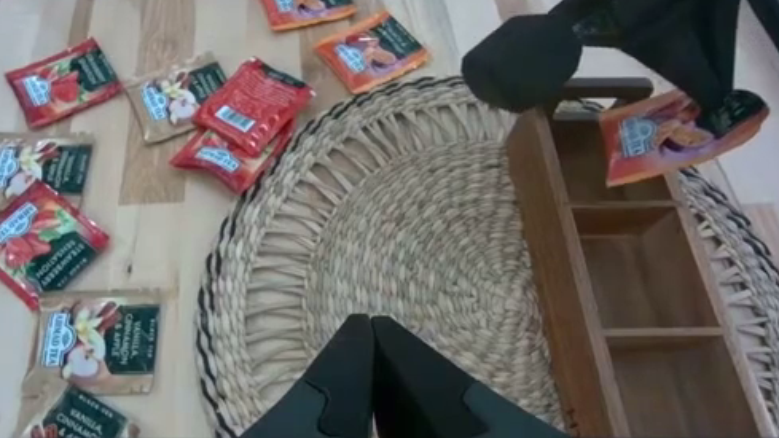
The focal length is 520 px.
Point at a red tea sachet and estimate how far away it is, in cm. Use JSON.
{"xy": [66, 83], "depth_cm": 40.2}
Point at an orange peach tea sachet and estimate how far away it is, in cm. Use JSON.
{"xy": [373, 51], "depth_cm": 42.4}
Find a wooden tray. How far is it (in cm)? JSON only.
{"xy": [653, 376], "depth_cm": 29.9}
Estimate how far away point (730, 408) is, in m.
0.263
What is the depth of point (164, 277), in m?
0.336
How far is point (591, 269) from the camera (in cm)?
32.9
